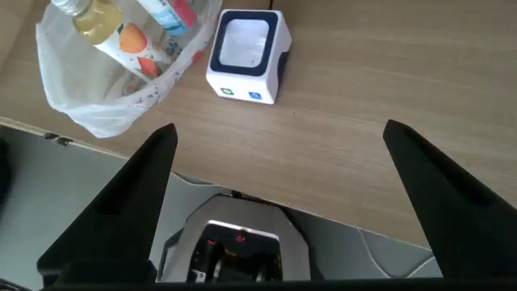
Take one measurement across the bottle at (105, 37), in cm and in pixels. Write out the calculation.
True size ~ 5.0 cm
Endpoints: (96, 47), (122, 20)
Apparent size = sqrt((122 - 96)**2 + (47 - 20)**2) = 37 px
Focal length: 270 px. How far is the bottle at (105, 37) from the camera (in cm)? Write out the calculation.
Distance = focal length * true size / apparent size = 270 * 5.0 / 37 = 36.5 cm
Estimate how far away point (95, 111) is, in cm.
36.6
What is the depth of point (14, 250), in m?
1.46
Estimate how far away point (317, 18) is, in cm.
41.4
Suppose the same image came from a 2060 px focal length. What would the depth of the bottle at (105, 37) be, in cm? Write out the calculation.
Distance = focal length * true size / apparent size = 2060 * 5.0 / 37 = 278.4 cm
